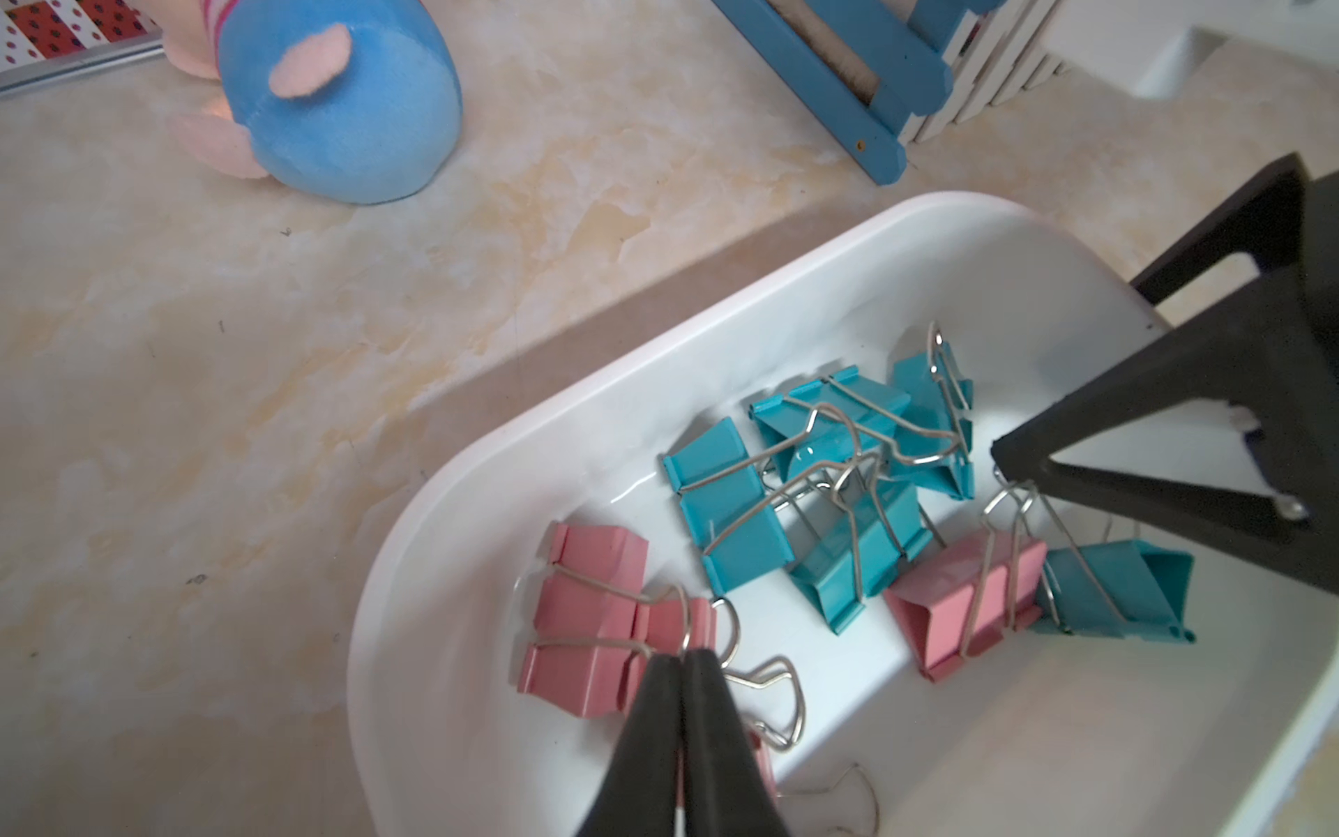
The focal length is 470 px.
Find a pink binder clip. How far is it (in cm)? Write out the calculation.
Pixel: (964, 594)
Opposite edges: (911, 647), (1036, 539)
Size in pixels = √((1036 − 911)² + (647 − 539)²) = 165 px
True size ≈ 5.5 cm
Distance from the camera = focal length × true size ÷ size in pixels = 470 × 5.5 ÷ 165 = 15.7 cm
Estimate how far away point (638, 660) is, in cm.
14.8
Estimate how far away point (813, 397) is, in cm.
19.0
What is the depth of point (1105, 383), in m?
0.127
